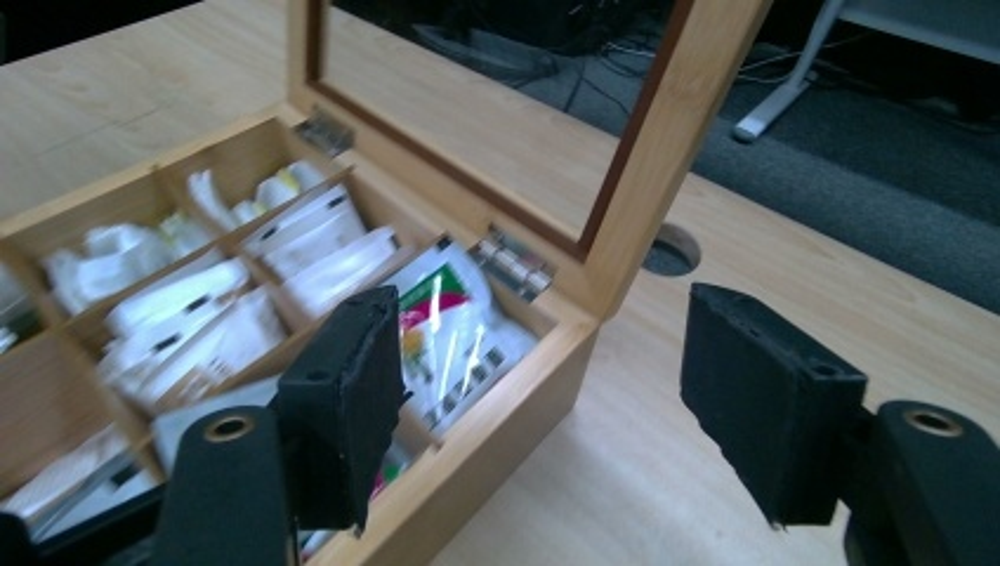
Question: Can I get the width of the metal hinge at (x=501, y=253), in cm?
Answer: 1.8 centimeters

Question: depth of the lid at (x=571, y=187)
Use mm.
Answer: 373 millimeters

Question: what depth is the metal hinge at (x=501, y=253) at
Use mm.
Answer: 227 millimeters

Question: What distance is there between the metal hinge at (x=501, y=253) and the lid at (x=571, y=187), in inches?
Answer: 6.5 inches

